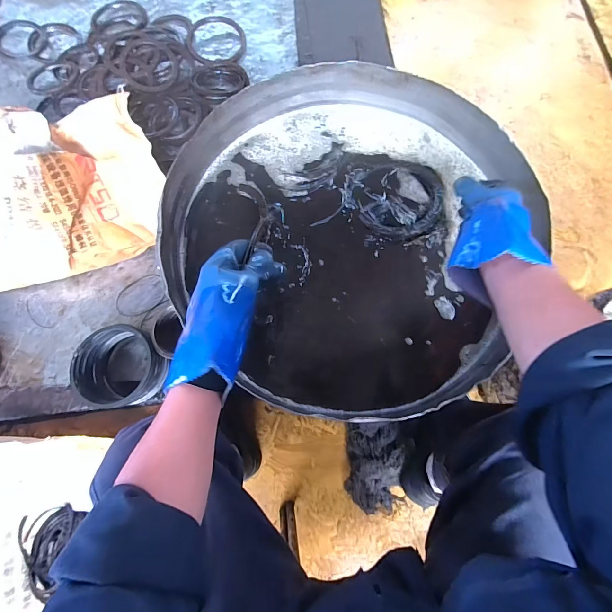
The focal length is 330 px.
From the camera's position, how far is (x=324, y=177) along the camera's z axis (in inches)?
22.76

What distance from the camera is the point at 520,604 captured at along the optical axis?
22.2 centimetres

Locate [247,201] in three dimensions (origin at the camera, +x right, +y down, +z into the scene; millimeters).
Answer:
(-101, -179, 554)

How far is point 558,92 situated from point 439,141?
2.106 ft

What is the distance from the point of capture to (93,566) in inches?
9.38

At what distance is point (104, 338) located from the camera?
656mm

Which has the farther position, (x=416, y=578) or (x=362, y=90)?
(x=362, y=90)

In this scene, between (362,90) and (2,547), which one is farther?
(2,547)

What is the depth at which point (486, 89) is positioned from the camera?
0.940 metres

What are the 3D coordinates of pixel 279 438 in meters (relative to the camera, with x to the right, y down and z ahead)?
(-0.061, 0.296, 0.760)

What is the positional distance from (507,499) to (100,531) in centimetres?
38.2

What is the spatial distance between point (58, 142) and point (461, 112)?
2.638 feet

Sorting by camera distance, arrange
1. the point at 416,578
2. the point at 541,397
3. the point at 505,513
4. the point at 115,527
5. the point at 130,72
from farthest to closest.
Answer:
the point at 130,72 → the point at 416,578 → the point at 505,513 → the point at 541,397 → the point at 115,527

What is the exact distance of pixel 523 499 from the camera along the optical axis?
1.160 ft

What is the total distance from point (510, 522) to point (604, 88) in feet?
3.783

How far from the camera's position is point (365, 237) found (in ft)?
1.810

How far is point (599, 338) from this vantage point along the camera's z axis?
0.264 metres

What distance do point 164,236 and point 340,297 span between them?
280 millimetres

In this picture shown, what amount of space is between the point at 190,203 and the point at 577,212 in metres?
0.950

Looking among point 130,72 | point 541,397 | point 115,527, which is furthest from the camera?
point 130,72

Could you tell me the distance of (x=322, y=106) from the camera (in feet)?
1.959

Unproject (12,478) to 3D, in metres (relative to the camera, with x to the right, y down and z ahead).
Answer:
(-0.576, 0.337, 0.641)

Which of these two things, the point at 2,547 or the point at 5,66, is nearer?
the point at 2,547
